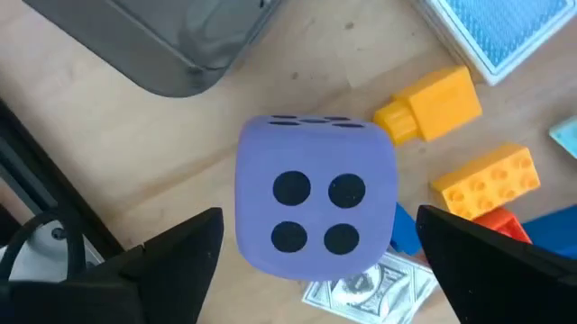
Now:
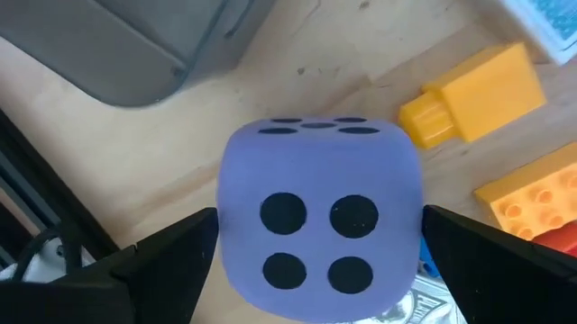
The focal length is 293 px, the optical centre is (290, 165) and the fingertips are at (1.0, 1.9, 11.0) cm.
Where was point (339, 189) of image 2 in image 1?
[336, 168]
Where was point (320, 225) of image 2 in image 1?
[320, 197]
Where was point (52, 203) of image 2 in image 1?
[48, 186]
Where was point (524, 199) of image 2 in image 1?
[466, 188]
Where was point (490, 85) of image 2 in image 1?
[444, 97]
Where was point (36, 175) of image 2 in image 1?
[33, 159]
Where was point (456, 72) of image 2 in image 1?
[419, 86]
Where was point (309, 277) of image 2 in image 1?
[309, 241]
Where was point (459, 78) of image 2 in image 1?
[421, 91]
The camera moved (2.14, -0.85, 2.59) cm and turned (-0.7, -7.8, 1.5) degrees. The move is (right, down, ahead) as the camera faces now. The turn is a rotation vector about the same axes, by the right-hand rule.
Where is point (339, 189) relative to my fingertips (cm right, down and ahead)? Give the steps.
Same point in image 1: (336, 168)
Lens distortion: small
Without the rotation = (336, 168) rotated by (0.7, 7.8, -1.5) degrees = (378, 163)
Parallax in x = 378 − 339 = 39 px
Pixels from centre = 378 − 290 = 88 px
Depth = (focal length × move right − pixels from centre × move ahead) ÷ parallax = (293 × 2.14 − 88 × 2.59) ÷ 39 = (627.02 − 227.92) ÷ 39 = 399.1 ÷ 39 = 10.2 cm
Right of the camera = (x − centre x) × depth ÷ focal length = (339 − 290) × 10.2 ÷ 293 = 1.7 cm
Down from the camera = (y − centre y) × depth ÷ focal length = (189 − 165) × 10.2 ÷ 293 = 0.8 cm
Offset = (right, down, depth) − fingertips = (1.7, 0.8, 10.2) − (1.0, 1.9, 11.0) = (0.7, -1.1, -0.8) cm
Between the fingers? maybe
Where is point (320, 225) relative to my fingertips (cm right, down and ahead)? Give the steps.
Same point in image 1: (320, 197)
Lens distortion: small
Without the rotation = (320, 197) rotated by (0.7, 7.8, -1.5) degrees = (362, 193)
Parallax in x = 362 − 320 = 42 px
Pixels from centre = 362 − 290 = 72 px
Depth = (focal length × move right − pixels from centre × move ahead) ÷ parallax = (293 × 2.14 − 72 × 2.59) ÷ 42 = (627.02 − 186.48) ÷ 42 = 440.54 ÷ 42 = 10.5 cm
Right of the camera = (x − centre x) × depth ÷ focal length = (320 − 290) × 10.5 ÷ 293 = 1.1 cm
Down from the camera = (y − centre y) × depth ÷ focal length = (225 − 165) × 10.5 ÷ 293 = 2.2 cm
Offset = (right, down, depth) − fingertips = (1.1, 2.2, 10.5) − (1.0, 1.9, 11.0) = (0.1, 0.3, -0.5) cm
Between the fingers? yes
